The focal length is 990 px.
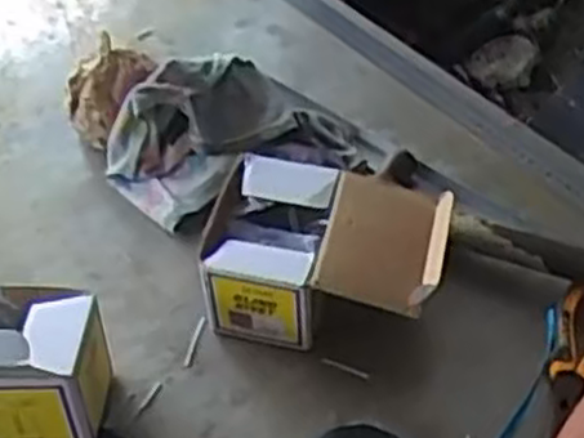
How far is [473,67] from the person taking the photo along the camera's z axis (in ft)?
6.35

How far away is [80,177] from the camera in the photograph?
85.8cm

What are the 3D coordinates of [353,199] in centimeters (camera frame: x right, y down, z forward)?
(4.5, -1.4, 71.4)

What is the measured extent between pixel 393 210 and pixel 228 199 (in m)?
0.12

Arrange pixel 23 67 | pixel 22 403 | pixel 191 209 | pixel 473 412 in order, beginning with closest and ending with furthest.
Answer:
pixel 22 403, pixel 473 412, pixel 191 209, pixel 23 67

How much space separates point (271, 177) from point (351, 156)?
12.9 cm

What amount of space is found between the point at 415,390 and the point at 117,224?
0.28 m

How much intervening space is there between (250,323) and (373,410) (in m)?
0.11

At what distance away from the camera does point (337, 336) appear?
72.9 cm

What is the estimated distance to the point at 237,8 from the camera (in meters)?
1.01

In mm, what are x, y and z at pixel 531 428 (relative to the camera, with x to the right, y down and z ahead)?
(165, 144, 672)

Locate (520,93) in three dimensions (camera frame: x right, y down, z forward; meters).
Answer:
(0.448, -0.246, 1.940)

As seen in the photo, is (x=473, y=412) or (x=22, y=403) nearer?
(x=22, y=403)

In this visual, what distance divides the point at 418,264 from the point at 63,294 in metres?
0.24

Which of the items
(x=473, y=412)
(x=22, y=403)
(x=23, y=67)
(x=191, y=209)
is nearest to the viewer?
(x=22, y=403)

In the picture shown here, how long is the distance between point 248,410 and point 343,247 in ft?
0.44

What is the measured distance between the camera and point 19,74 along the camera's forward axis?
36.85 inches

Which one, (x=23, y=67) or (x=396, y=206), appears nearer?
(x=396, y=206)

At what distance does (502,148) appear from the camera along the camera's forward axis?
34.53 inches

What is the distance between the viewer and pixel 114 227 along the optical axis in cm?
80.7

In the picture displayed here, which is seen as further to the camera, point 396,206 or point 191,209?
point 191,209

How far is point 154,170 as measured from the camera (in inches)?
32.70

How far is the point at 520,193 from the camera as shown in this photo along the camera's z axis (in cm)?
82.6
